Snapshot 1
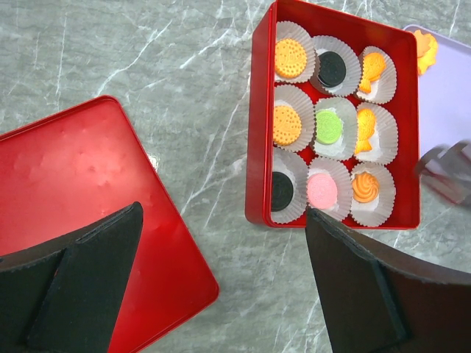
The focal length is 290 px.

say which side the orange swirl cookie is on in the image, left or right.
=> right
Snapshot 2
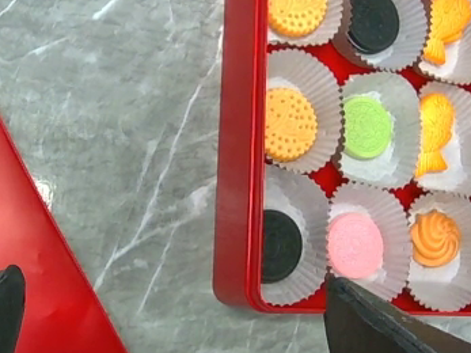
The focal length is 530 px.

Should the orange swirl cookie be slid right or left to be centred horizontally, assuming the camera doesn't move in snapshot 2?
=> left
